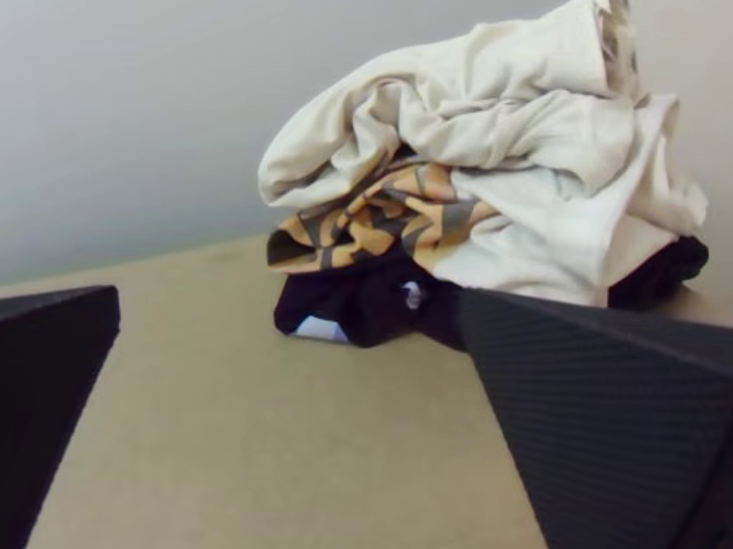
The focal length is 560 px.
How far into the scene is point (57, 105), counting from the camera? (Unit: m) Roughly 0.507 m.
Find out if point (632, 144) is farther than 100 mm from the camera yes
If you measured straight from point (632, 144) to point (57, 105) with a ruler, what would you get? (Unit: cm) About 54.4 cm.
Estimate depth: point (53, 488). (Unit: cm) About 26.1 cm from the camera.
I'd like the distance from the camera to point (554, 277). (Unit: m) 0.262 m from the camera.
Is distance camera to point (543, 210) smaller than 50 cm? yes
